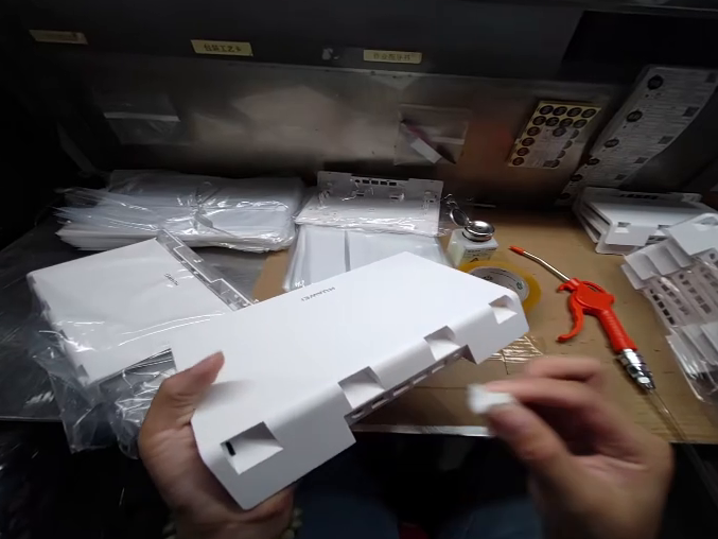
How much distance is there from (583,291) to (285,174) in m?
0.57

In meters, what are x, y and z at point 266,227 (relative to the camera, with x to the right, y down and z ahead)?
(-0.135, -0.083, 0.508)

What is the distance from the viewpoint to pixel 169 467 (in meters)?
0.17

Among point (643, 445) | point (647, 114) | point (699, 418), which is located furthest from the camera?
point (647, 114)

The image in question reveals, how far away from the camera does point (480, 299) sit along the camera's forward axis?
239mm

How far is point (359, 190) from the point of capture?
591 mm

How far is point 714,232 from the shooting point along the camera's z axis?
13.66 inches

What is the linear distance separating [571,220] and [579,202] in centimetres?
4.7

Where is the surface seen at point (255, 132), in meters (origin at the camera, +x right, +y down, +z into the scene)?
(-0.216, -0.384, 0.724)

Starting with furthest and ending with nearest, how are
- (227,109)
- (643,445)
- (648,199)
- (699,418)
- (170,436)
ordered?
(227,109) > (648,199) > (699,418) > (170,436) > (643,445)

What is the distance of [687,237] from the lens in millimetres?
366

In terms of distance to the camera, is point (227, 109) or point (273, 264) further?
point (227, 109)

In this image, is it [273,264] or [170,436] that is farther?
[273,264]

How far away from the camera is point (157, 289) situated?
0.40 m

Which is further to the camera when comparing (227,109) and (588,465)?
(227,109)

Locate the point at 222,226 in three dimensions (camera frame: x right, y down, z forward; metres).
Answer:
(-0.197, -0.083, 0.508)

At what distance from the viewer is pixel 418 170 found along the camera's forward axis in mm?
629

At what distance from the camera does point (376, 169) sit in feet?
2.11

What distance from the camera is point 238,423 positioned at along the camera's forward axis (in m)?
0.17

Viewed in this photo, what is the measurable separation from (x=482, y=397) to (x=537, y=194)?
60.6cm

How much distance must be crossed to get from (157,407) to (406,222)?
42.0cm

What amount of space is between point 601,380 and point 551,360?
0.096 ft

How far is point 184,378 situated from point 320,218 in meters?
0.40
